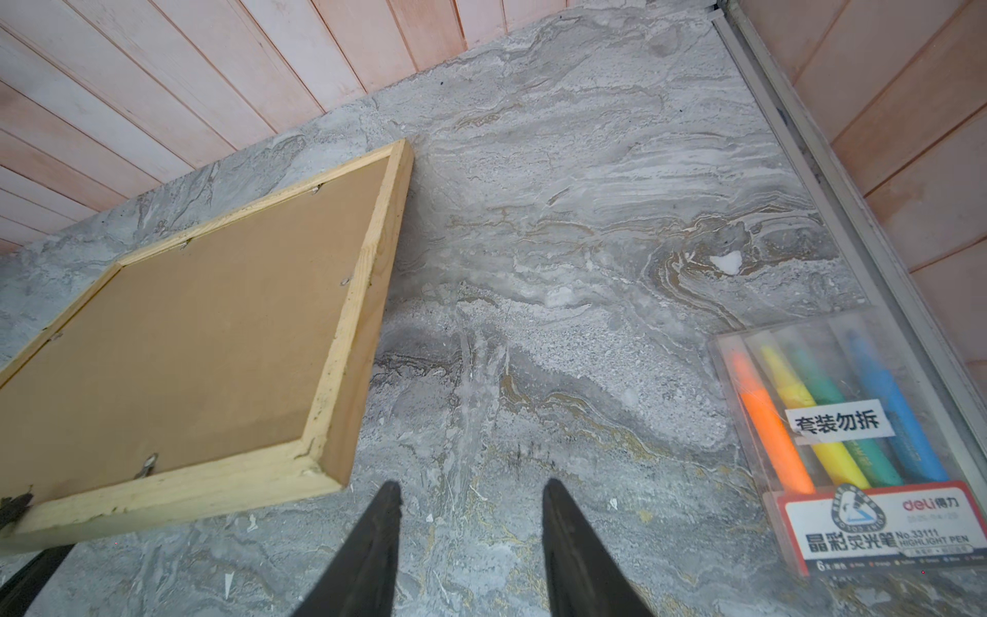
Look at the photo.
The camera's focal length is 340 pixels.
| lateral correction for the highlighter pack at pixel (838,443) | right |
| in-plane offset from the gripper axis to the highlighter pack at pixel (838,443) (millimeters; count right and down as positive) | (228, 79) |
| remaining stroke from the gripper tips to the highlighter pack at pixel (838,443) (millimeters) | 88 |
